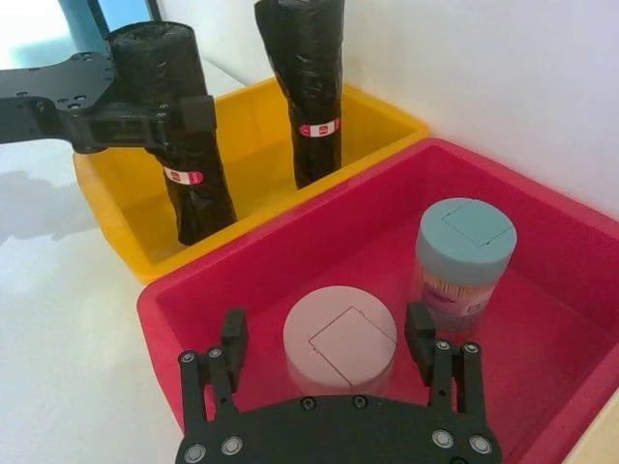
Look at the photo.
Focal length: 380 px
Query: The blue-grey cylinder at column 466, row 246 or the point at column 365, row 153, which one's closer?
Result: The blue-grey cylinder at column 466, row 246.
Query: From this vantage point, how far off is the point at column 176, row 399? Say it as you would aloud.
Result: Sixteen centimetres.
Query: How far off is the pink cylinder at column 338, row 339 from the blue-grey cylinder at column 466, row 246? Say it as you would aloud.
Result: Eight centimetres.
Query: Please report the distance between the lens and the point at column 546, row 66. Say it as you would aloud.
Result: Twenty-two centimetres.
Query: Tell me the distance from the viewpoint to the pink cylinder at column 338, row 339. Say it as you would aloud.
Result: Sixteen centimetres.
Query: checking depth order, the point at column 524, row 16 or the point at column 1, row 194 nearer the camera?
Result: The point at column 524, row 16.
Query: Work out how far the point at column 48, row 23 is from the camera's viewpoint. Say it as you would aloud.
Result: One hundred thirty-one centimetres.
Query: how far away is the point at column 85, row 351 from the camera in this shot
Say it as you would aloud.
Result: Twenty-six centimetres.
